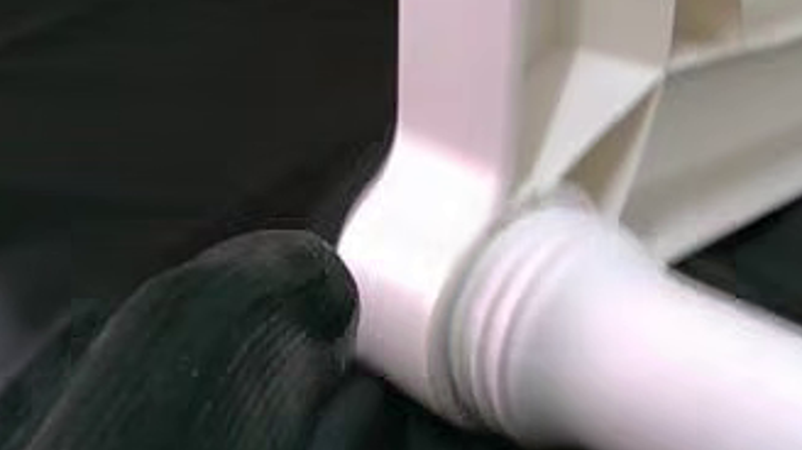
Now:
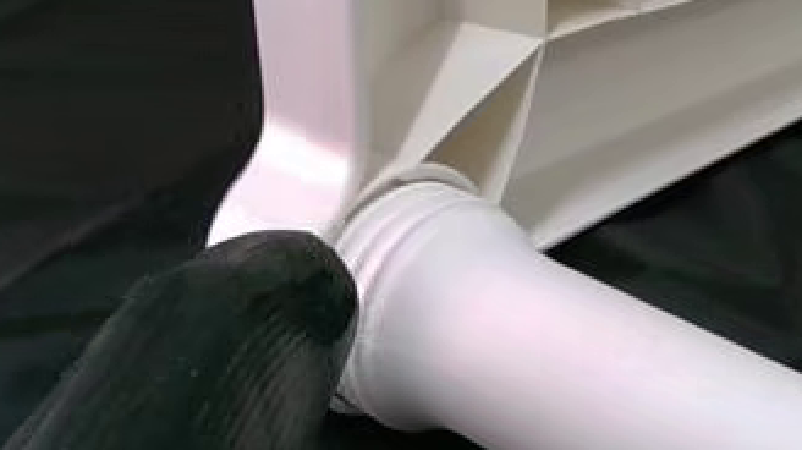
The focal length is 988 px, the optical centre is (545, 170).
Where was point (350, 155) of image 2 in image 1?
[497, 175]
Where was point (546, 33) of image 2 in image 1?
[666, 63]
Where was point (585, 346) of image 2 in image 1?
[747, 368]
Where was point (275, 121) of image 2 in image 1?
[410, 138]
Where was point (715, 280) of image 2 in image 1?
out of view
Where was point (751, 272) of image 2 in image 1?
out of view
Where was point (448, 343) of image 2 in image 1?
[604, 361]
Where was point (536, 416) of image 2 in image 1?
[700, 435]
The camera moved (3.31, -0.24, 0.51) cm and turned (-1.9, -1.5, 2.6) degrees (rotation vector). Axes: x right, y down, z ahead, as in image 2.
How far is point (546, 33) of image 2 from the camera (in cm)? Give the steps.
In image 1: (666, 63)
Lens distortion: small
With the camera's turn undone = (666, 63) rotated by (1.9, 1.5, -2.6) degrees = (687, 23)
Disparity in x = 687 - 546 = 141 px
Pixels from centre = 687 - 545 = 142 px
Depth = (focal length × move right - pixels from centre × move ahead) / disparity = (988 × 3.31 - 142 × 0.51) / 141 = (3270.28 - 72.42) / 141 = 3197.86 / 141 = 22.7 cm
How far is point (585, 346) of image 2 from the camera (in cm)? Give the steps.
In image 1: (747, 368)
Lens distortion: small
With the camera's turn undone = (747, 368) rotated by (1.9, 1.5, -2.6) degrees = (781, 325)
Disparity in x = 781 - 585 = 196 px
Pixels from centre = 781 - 545 = 236 px
Depth = (focal length × move right - pixels from centre × move ahead) / disparity = (988 × 3.31 - 236 × 0.51) / 196 = (3270.28 - 120.36) / 196 = 3149.92 / 196 = 16.1 cm
